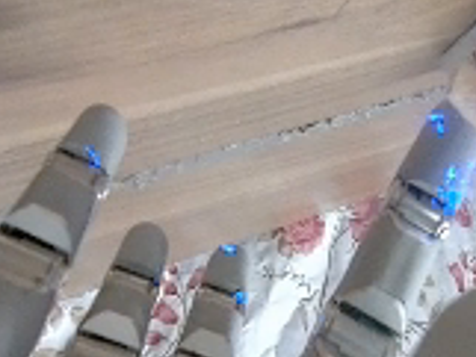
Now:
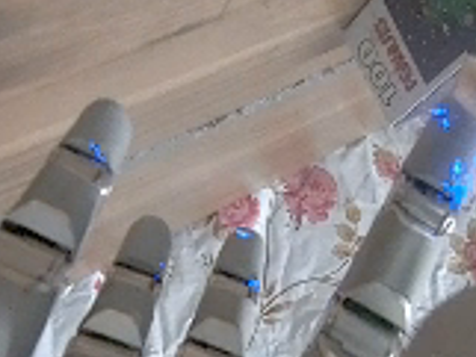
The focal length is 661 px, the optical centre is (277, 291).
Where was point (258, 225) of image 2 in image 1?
[321, 248]
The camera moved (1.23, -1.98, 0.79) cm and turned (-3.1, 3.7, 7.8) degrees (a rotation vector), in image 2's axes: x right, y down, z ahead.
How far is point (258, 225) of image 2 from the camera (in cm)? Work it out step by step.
In image 1: (321, 248)
Lens distortion: small, but non-square pixels can throw off triangulation
Estimated depth ≈ 65.9 cm
